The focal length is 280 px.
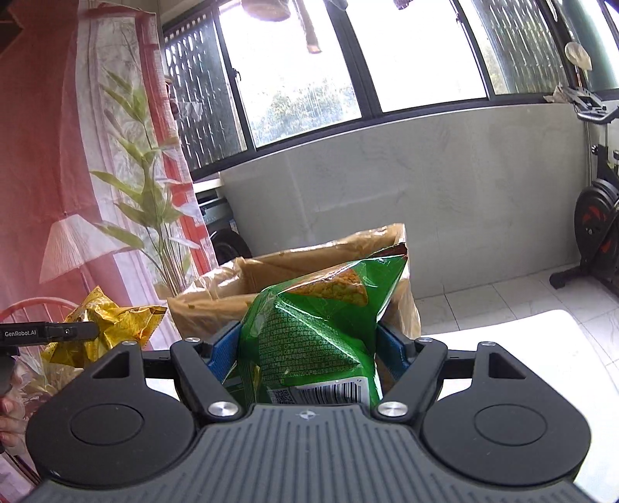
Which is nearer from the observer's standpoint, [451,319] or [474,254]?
[451,319]

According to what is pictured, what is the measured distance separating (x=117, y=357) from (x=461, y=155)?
1.567m

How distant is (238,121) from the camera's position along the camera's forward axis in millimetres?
1632

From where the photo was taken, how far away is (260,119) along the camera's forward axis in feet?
5.181

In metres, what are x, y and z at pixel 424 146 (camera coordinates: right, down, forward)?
(0.587, -0.549, 1.304)

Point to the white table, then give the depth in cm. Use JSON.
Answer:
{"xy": [522, 348], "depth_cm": 36.0}

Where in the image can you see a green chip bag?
(317, 328)

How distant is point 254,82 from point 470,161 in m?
1.303

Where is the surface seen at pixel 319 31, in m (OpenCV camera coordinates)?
(0.069, -1.299, 1.314)

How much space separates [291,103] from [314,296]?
1655 mm

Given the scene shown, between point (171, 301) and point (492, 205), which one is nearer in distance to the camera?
point (171, 301)

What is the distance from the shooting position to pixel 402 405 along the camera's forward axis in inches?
2.28

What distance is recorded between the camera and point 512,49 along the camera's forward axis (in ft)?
3.605

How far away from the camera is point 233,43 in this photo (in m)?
1.415

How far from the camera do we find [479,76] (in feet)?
3.946

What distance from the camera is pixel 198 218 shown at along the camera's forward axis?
92.6 centimetres

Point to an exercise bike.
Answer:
[597,216]

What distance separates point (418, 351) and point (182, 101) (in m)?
1.890

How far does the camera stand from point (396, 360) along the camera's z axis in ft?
0.325
